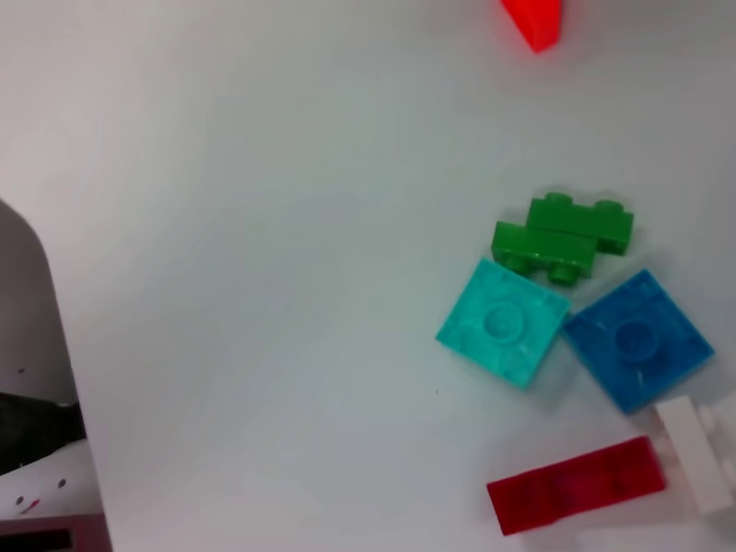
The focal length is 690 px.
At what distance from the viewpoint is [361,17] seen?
272mm

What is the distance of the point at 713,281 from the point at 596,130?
0.205 feet

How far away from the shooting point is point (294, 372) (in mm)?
241

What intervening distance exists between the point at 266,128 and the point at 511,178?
0.316 ft

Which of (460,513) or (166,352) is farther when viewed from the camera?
(166,352)

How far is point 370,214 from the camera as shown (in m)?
0.25

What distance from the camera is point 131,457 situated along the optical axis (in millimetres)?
247

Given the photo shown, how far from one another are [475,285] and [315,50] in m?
0.12

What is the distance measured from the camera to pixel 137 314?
261 millimetres

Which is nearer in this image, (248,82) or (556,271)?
(556,271)

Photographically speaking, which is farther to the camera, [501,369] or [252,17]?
[252,17]

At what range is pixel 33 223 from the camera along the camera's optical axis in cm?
28.2

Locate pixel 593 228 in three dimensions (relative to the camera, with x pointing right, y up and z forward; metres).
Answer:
(0.068, 0.016, 0.216)

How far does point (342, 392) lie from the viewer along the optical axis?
0.771 feet

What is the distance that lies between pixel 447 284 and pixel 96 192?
147 mm

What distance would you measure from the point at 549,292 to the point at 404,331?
0.163ft

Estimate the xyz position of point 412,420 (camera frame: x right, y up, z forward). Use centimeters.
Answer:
(1.2, -4.6, 22.7)

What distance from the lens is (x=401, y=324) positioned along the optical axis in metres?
0.24

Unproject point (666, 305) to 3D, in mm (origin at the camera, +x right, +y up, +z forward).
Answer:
(87, -7, 209)

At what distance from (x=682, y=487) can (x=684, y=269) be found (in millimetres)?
66

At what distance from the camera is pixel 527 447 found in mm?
217
